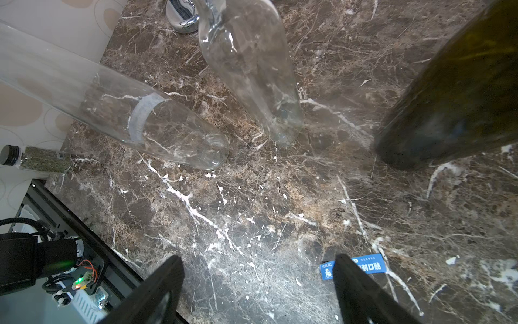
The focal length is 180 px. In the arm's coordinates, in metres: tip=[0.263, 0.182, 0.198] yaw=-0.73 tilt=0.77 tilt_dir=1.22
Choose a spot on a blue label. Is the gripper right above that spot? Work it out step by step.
Blue label: pixel (367, 264)
Where the gripper would land: (301, 228)
Error right in the image ≈ 0.082 m
Error up in the image ≈ -0.038 m
Image right, in the arm's axes = (cos(yaw), sin(yaw)) = (cos(-0.73), sin(-0.73)) = (0.745, -0.667)
Image up, in the arm's axes = (-sin(yaw), cos(yaw)) = (0.667, 0.745)
Move = error right · image right + error up · image up = 0.082 · (0.745, -0.667) + (-0.038) · (0.667, 0.745) = (0.036, -0.083) m
Target = tip + move = (0.263, 0.182) + (0.036, -0.083) = (0.299, 0.099) m
Length of the move = √(0.036² + (-0.083)²) = 0.090 m
Lined up (within 0.02 m)? 0.090 ≥ 0.02, so no
